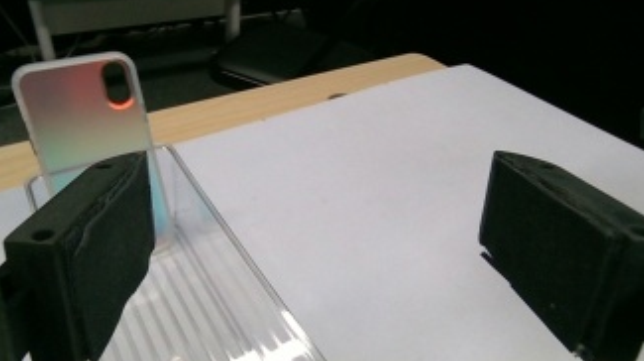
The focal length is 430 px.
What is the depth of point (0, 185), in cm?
39.4
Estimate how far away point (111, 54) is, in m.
0.28
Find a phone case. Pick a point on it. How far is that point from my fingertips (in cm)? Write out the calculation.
Where the fingertips would meet: at (328, 184), depth ≈ 11.2 cm
Phone case: at (76, 92), depth ≈ 27.6 cm
Forward = object depth − fingertip depth = 27.6 − 11.2 = 16.4 cm
Right of the fingertips ≈ -14.8 cm
Down from the fingertips ≈ -5.6 cm
Total distance = √(forward² + right² + down²) = √(16.4² + (-14.8)² + (-5.6)²) = 22.8 cm
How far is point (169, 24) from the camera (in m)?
2.15
